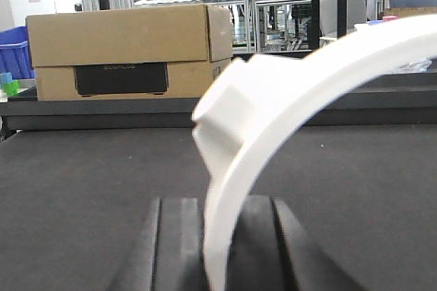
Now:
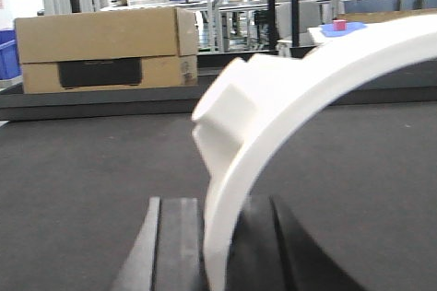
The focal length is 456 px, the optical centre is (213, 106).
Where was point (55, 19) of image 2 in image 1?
[71, 18]
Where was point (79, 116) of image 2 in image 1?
[98, 126]
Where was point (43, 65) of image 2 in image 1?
[58, 70]
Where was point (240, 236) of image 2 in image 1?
on the gripper
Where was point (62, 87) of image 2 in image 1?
[78, 94]
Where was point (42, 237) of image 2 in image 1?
[34, 290]
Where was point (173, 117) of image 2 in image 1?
hidden
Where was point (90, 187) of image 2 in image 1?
[99, 220]
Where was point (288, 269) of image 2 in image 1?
on the gripper
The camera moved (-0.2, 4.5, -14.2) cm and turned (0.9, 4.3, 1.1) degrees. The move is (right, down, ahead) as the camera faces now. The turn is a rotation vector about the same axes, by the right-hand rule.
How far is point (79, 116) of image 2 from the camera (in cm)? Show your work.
Same point in image 1: (98, 126)
Lens distortion: small
With the camera's turn undone = (98, 126) rotated by (-0.9, -4.3, -1.1) degrees = (61, 136)
Parallax in y = 136 - 116 = 20 px
Pixels from centre = 136 - 106 = 30 px
Depth = (focal length * move down - pixels from centre * move ahead) / parallax = (456 * 4.5 - 30 * (-14.2)) / 20 = (2052 - (-426)) / 20 = 2478 / 20 = 123.9 cm
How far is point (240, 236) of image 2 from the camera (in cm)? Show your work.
Same point in image 1: it moves with the camera, so can't triangulate
Estimated depth ~ 9.4 cm
